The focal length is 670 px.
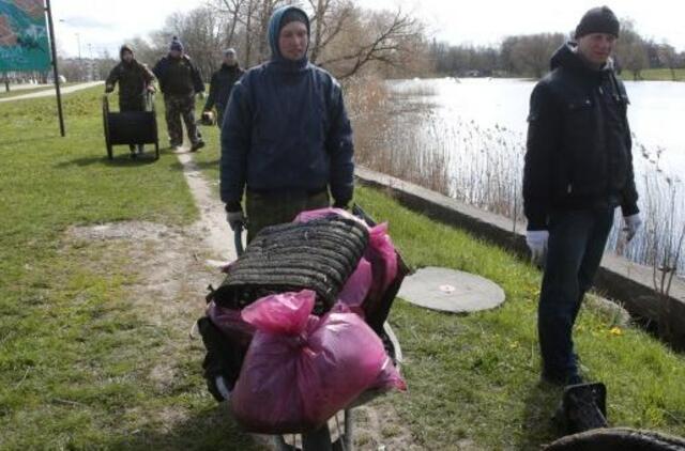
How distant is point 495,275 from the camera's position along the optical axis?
576cm

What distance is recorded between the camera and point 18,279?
17.2ft

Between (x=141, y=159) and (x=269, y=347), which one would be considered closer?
(x=269, y=347)

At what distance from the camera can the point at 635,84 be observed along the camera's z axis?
4109 cm

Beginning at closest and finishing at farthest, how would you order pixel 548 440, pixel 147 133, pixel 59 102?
pixel 548 440 → pixel 147 133 → pixel 59 102

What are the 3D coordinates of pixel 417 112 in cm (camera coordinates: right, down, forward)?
(276, -413, 2447)

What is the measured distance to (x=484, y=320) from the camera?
15.3 ft

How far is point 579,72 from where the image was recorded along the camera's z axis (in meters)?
3.30

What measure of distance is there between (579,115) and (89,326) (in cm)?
327

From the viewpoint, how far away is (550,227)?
137 inches

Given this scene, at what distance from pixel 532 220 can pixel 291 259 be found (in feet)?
5.66

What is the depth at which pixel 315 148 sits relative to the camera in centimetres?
352

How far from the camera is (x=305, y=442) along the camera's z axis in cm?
218

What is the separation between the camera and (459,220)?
7.91 metres

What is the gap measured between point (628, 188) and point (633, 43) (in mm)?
48196

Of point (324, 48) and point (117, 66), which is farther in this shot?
point (324, 48)

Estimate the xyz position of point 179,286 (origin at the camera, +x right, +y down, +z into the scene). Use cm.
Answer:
(-127, 48, 519)

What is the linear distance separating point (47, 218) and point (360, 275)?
5776 millimetres

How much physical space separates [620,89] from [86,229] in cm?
531

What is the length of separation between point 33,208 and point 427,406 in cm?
574

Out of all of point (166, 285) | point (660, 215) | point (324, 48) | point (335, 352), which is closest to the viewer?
point (335, 352)

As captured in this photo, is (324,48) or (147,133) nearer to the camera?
(147,133)

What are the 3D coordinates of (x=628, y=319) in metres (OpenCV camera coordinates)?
(2.24, 0.73, 5.23)
